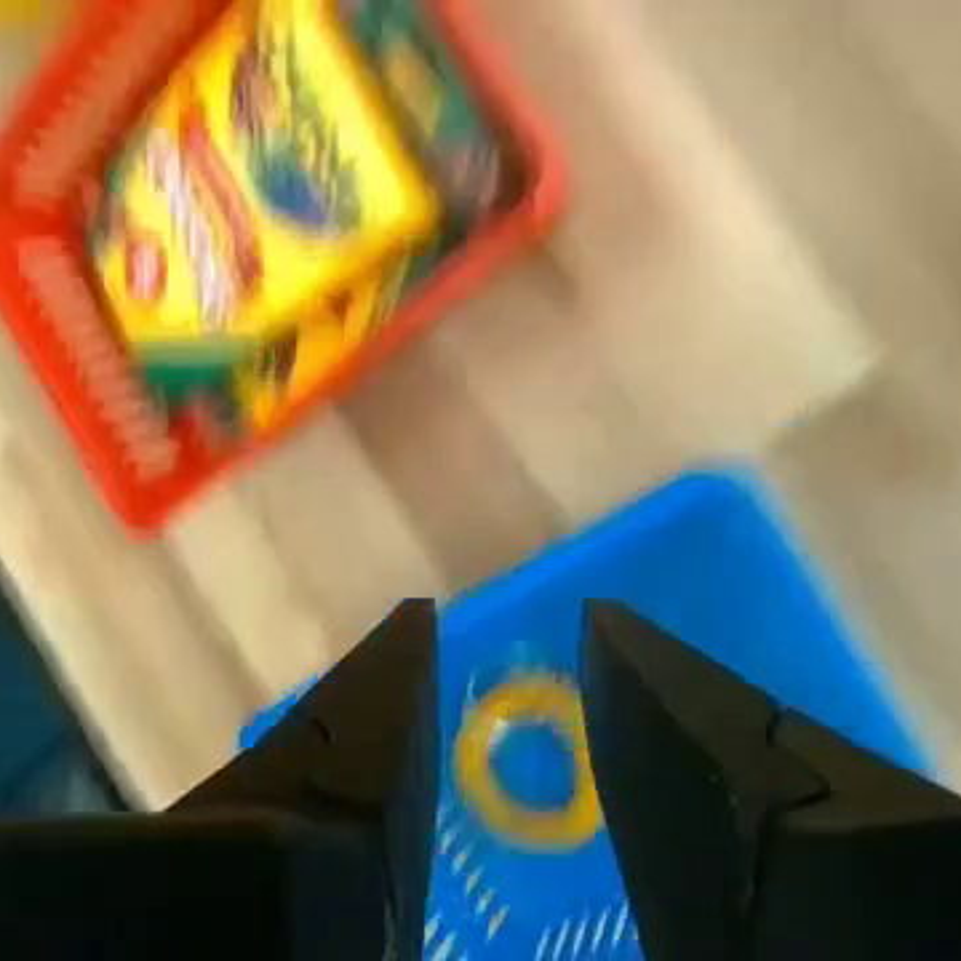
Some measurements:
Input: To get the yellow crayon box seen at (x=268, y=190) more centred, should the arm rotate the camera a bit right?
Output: no
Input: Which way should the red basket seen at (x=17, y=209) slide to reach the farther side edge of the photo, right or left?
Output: right
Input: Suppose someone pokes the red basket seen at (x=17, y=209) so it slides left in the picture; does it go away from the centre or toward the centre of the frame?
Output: away from the centre
